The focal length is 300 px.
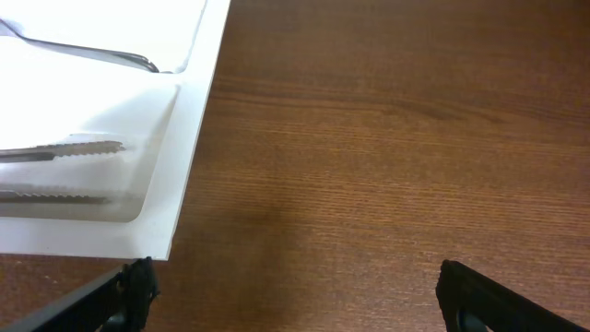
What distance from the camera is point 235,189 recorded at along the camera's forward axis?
0.207m

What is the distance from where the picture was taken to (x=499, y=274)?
0.187m

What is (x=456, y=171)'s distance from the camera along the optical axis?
22.4cm

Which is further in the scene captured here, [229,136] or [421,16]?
[421,16]

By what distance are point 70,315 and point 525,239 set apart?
24.6cm

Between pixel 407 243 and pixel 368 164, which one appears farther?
pixel 368 164

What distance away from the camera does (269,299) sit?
0.567ft

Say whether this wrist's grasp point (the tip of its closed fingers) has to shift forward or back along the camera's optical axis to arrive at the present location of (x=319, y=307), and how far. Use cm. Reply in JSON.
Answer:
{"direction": "forward", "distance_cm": 7.7}

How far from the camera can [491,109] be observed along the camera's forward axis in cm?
25.9

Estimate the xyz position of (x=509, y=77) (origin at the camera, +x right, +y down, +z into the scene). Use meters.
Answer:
(0.206, -0.082, 0.281)

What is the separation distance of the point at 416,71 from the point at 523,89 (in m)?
0.099

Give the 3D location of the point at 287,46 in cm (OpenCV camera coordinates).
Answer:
(-0.5, -11.3, 28.5)

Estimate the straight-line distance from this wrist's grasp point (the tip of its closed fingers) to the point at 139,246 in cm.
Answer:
8.2

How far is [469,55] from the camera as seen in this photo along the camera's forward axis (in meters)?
0.294

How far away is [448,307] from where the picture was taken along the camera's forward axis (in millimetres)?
88

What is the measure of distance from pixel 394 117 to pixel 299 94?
0.082 metres

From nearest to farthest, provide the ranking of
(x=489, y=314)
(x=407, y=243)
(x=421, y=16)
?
1. (x=489, y=314)
2. (x=407, y=243)
3. (x=421, y=16)

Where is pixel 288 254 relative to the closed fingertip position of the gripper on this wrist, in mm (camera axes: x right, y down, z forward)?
(-2, 21, 92)

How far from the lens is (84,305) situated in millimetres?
66

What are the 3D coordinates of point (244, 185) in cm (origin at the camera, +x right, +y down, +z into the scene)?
(-3.3, 1.5, 20.9)

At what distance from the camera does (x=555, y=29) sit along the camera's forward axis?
32.4cm

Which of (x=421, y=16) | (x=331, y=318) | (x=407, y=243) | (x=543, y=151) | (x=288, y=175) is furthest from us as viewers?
(x=421, y=16)

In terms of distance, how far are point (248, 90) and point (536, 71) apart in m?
0.278

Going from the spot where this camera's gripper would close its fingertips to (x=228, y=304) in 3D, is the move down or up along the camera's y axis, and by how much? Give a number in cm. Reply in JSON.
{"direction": "down", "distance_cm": 4.5}

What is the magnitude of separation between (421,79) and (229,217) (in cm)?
20.9

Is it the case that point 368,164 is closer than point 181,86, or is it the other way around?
point 181,86

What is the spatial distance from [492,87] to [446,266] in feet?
0.821
